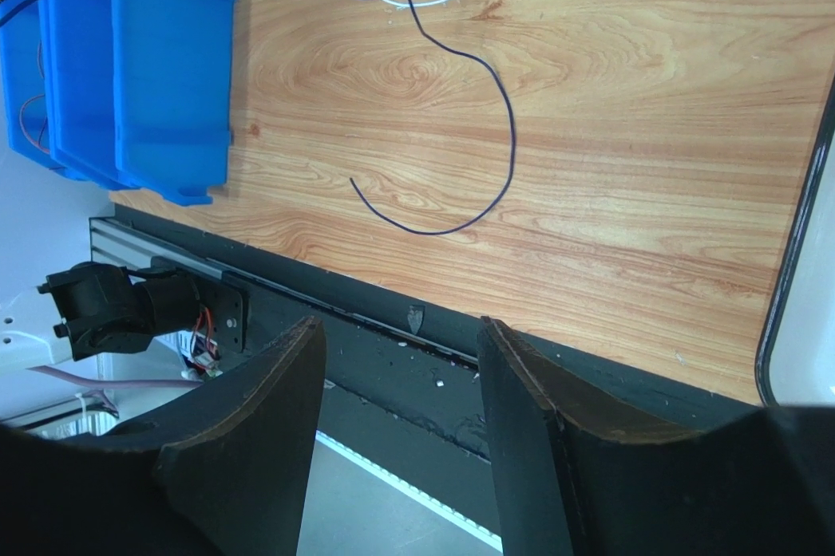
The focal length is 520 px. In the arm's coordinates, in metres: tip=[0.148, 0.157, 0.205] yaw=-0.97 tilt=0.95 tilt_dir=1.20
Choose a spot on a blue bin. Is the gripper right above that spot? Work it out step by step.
Blue bin: at (172, 14)
Going straight down, the gripper lands at: (611, 256)
Error right in the image ≈ -0.360 m
Error up in the image ≈ 0.195 m
Image right, in the arm's axes = (cos(yaw), sin(yaw)) = (cos(-0.97), sin(-0.97)) = (0.565, -0.825)
Image up, in the arm's axes = (-sin(yaw), cos(yaw)) = (0.825, 0.565)
Move = error right · image right + error up · image up = -0.360 · (0.565, -0.825) + 0.195 · (0.825, 0.565) = (-0.043, 0.407) m
Goal = tip + move = (0.148, 0.157) + (-0.043, 0.407) = (0.105, 0.564) m
Length of the move = √((-0.043)² + 0.407²) = 0.409 m
Lined up (within 0.02 m)? 0.409 ≥ 0.02, so no
